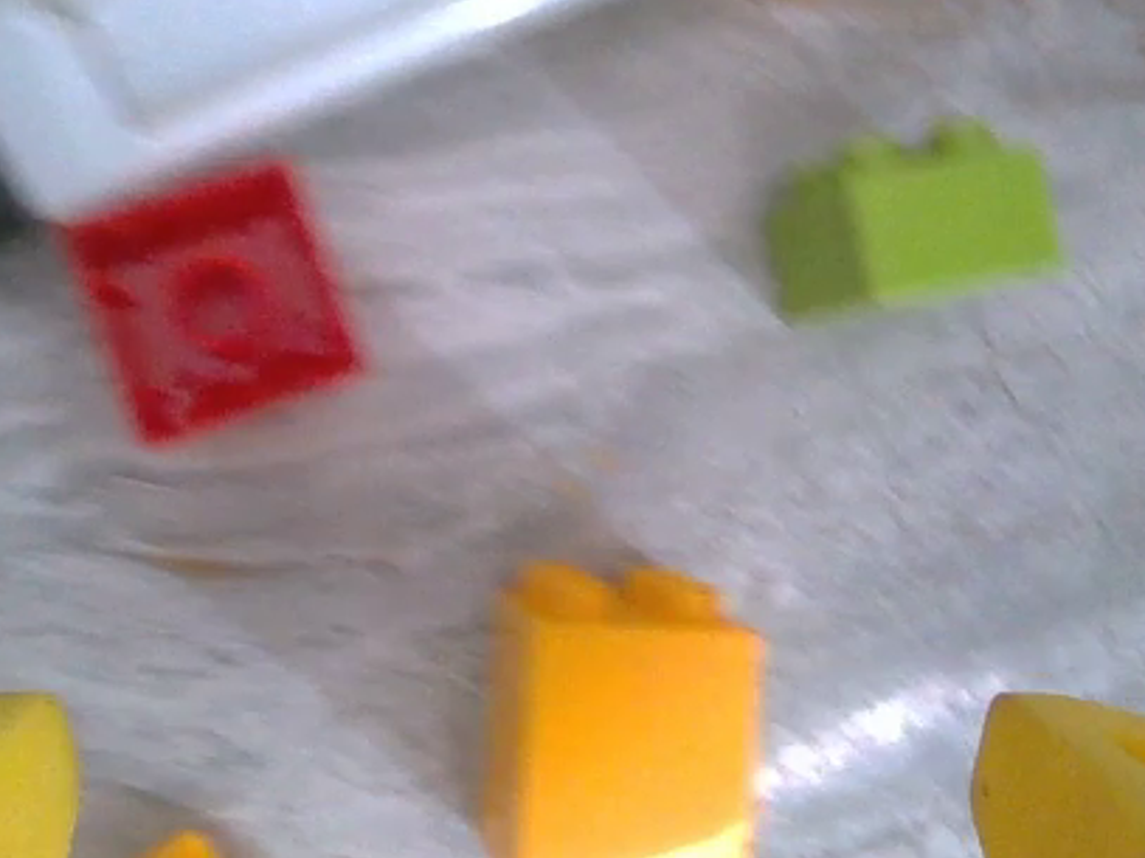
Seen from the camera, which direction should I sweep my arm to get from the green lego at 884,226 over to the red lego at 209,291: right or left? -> left
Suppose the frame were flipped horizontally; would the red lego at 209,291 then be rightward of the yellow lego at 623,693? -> yes
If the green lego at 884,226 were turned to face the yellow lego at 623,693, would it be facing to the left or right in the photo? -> left
